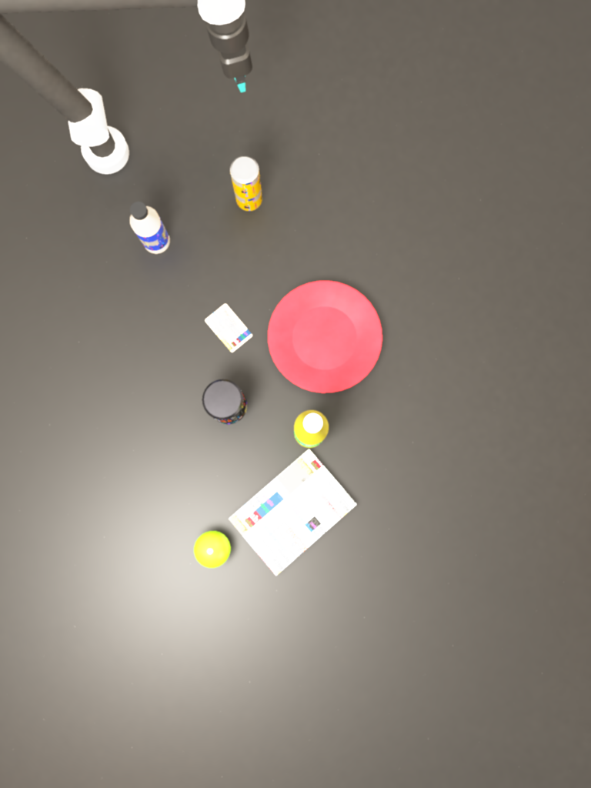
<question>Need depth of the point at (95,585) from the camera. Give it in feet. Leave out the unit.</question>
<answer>4.0</answer>
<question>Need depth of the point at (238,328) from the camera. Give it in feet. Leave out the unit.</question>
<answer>4.2</answer>
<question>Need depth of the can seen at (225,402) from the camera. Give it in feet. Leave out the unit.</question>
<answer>3.8</answer>
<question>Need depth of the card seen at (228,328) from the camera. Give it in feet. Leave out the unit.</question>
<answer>4.2</answer>
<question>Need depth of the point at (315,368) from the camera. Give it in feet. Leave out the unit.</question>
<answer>4.1</answer>
